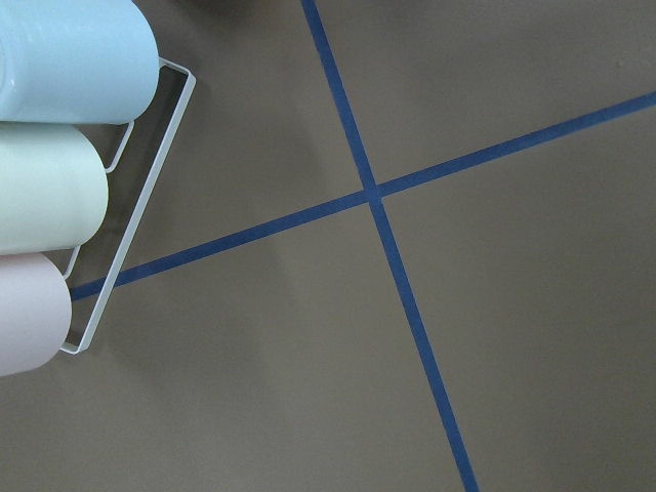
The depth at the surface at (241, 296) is 15 inches.
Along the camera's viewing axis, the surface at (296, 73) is 14 inches out.
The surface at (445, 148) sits 14 inches from the camera.
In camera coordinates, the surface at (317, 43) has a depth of 14 inches.
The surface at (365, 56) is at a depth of 14 inches.
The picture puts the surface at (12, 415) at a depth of 15 inches.
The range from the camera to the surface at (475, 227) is 14 inches.
